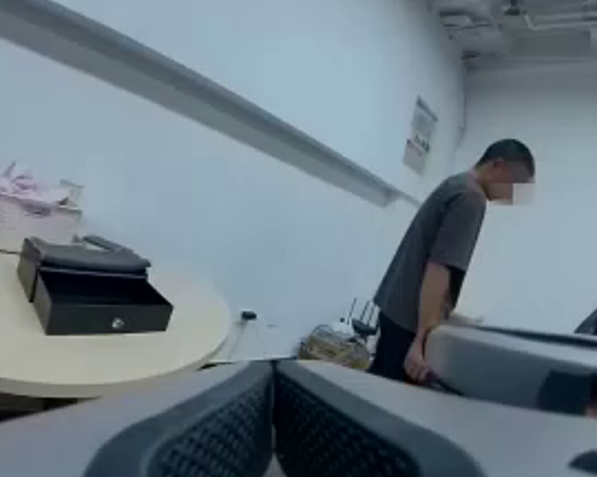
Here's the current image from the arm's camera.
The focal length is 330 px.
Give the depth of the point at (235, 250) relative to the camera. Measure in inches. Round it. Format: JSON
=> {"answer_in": 67}
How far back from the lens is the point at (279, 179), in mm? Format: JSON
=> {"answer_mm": 1788}
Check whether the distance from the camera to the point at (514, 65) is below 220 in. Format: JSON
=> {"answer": true}
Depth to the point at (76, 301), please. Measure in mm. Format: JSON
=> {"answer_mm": 563}
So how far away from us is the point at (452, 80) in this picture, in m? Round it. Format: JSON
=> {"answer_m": 2.65}
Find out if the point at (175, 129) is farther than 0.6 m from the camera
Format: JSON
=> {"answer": true}
